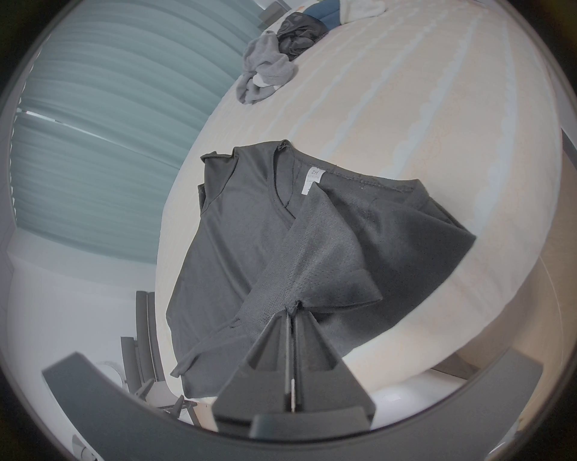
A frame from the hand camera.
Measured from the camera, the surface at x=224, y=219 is 0.266 m away.
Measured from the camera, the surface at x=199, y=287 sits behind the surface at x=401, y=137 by 0.171 m.
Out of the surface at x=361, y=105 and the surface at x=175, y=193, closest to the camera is the surface at x=361, y=105.
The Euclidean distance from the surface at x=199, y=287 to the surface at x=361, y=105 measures 0.398 m.
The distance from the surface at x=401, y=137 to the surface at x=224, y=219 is 0.274 m.
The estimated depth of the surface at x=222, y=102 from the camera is 0.745 m.
